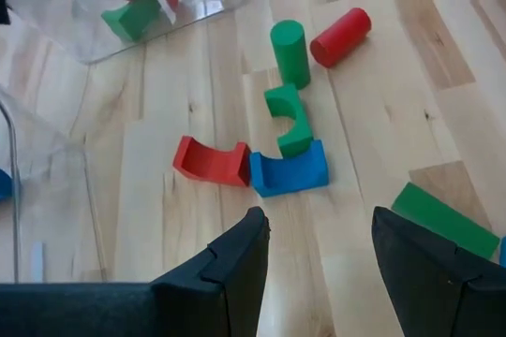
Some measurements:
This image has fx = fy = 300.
Prompt: The red cylinder located at (341, 37), left or right of the fingertips, and how much in metres? Roughly is fine. Tell me briefly.
Response: 0.04 meters right, more or less.

Prompt: Is the blue arch located at (289, 168) less than 0.35 meters away from the gripper tips or not?
Response: yes

Prompt: Across and up/down, how far is the green cylinder located at (290, 51) from where the TCP is pointing in metres? Roughly is fine. Tell me briefly.
Response: Translate 0.01 meters left and 0.06 meters up.

Prompt: What's the offset between my fingertips and the green arch located at (301, 120), per axis of my own frame in metres? Roughly is fine. Tell me briefly.
Response: It needs 0.00 meters left, 0.01 meters up and 0.16 meters forward.

Prompt: How far must I translate sideways so my jaws align with the red arch located at (212, 161) in metres? Roughly is fine. Tell me briefly.
Response: Probably 0.08 meters left.

Prompt: In image space from the wrist cam, does the gripper go up or down toward the red cylinder located at (341, 37)? Tell me briefly.
Response: Nudge it up.

Prompt: How far should I advance the hand so its fingertips are level with the green cylinder located at (290, 51) in metres? Roughly is fine. Tell me briefly.
Response: 0.18 meters or so.

